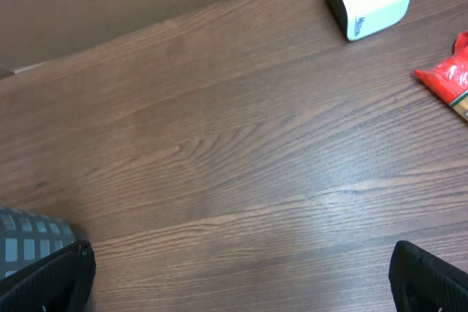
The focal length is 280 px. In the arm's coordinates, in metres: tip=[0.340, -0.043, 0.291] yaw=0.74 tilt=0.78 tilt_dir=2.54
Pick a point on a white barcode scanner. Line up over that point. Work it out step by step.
White barcode scanner: pixel (367, 16)
Going straight down, the gripper lands at: (284, 247)
Error right in the picture ≈ 0.128 m
Error up in the picture ≈ 0.309 m
Picture right, in the arm's axes = (cos(yaw), sin(yaw)) = (cos(0.74), sin(0.74)) = (0.738, 0.674)
Picture up, in the arm's axes = (-sin(yaw), cos(yaw)) = (-0.674, 0.738)
Move = error right · picture right + error up · picture up = 0.128 · (0.738, 0.674) + 0.309 · (-0.674, 0.738) = (-0.114, 0.314) m
New position = tip + move = (0.340, -0.043) + (-0.114, 0.314) = (0.226, 0.271) m
Distance to move = √((-0.114)² + 0.314²) = 0.334 m
Lined up to begin with (within 0.02 m)? 0.334 ≥ 0.02, so no
